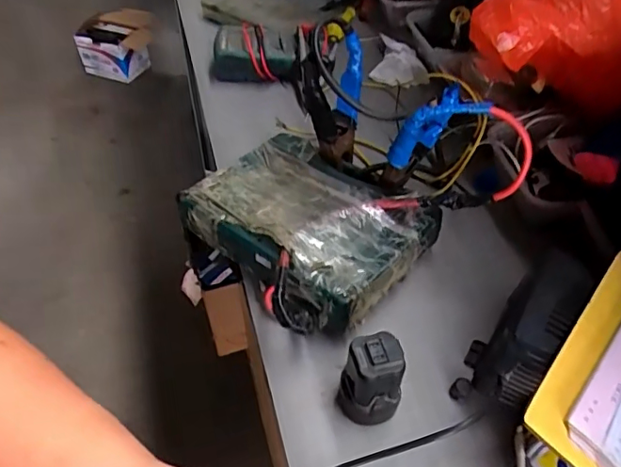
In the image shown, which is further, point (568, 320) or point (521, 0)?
point (521, 0)

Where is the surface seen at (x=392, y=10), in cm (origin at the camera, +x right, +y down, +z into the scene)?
(13.1, -35.5, 84.4)

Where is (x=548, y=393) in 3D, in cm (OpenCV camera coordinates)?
(16.3, 10.9, 36.4)

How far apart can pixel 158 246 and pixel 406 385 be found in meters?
1.66

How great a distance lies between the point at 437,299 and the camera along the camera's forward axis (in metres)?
0.53

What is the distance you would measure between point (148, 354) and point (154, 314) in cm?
14.9

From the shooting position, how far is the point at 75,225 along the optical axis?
2052 mm

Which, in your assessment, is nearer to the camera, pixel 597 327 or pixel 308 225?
pixel 597 327

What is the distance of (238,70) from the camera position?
2.586 ft

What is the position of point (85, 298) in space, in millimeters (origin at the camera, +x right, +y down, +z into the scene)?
(-878, 255, 2065)

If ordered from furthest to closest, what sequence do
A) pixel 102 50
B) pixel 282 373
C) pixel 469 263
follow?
pixel 102 50 > pixel 469 263 > pixel 282 373

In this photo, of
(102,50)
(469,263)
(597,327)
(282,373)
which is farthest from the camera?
(102,50)

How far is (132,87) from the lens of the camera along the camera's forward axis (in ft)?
8.77

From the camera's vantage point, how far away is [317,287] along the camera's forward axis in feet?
1.56

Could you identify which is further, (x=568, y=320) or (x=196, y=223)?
(x=196, y=223)

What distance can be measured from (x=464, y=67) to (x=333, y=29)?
0.22 metres

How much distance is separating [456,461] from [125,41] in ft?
8.21

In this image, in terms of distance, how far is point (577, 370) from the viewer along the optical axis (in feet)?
1.25

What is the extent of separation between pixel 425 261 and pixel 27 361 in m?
0.38

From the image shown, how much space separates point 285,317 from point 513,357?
18.6 cm

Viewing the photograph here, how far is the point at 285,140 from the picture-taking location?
636 mm

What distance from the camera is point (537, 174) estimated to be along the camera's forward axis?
636 mm

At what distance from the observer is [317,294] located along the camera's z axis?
0.48 meters
